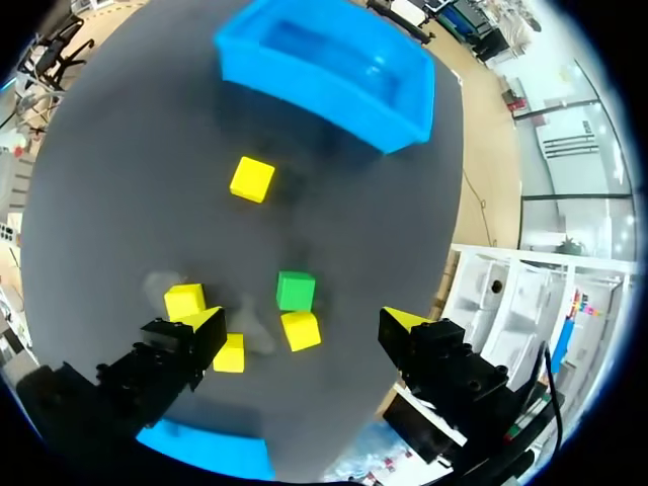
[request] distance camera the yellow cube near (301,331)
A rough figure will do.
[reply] 7 inches
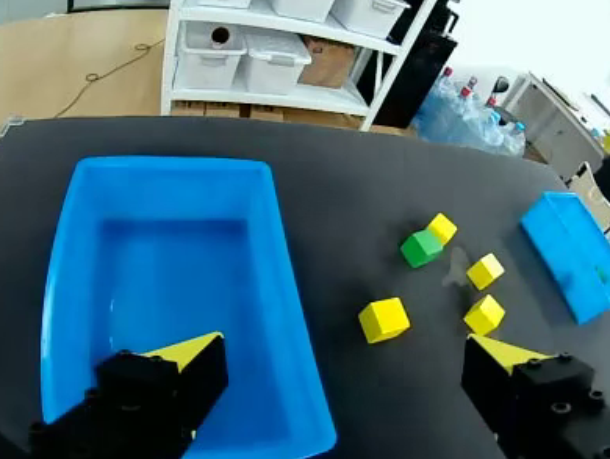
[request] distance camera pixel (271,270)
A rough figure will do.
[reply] 10 inches
